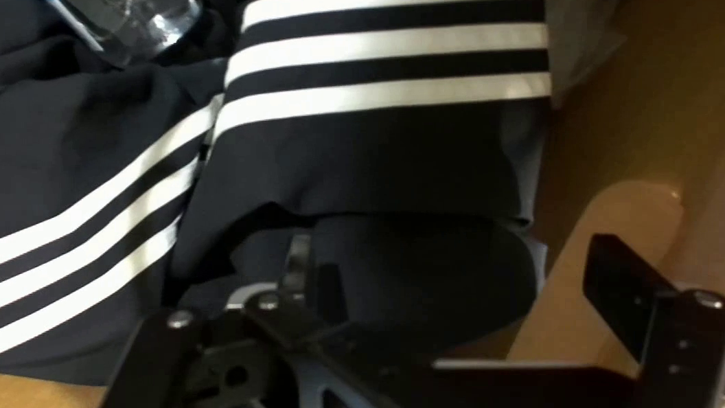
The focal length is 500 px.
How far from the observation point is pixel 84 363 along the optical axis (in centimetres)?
25.0

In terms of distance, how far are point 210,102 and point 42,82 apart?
72 mm

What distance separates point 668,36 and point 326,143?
0.15 metres

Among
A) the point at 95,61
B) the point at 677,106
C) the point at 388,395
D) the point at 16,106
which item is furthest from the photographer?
the point at 95,61

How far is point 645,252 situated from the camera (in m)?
0.17

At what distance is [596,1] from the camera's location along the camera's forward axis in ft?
0.81

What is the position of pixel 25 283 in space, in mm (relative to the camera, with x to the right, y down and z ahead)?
(-154, 36, 229)

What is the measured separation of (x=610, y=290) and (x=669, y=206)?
0.05 metres

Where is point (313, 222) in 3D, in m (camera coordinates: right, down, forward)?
(-0.022, 0.008, 0.220)

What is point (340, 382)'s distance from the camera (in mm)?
85

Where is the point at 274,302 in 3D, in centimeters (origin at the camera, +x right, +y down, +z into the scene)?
(-2.0, 2.3, 11.5)

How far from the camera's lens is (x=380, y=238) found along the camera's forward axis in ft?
0.68

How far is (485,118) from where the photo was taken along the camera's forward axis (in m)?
0.20

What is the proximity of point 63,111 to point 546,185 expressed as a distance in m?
0.23

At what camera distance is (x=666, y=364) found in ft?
0.29

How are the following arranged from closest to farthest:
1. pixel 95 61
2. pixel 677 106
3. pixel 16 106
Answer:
pixel 677 106
pixel 16 106
pixel 95 61

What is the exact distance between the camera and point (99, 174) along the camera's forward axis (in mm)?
246

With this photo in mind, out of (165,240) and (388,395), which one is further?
(165,240)

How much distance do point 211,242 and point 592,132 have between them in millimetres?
181

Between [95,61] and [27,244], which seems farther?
[95,61]

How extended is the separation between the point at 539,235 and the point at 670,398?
0.16 metres

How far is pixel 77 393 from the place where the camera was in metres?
0.26

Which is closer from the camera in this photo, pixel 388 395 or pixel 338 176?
pixel 388 395
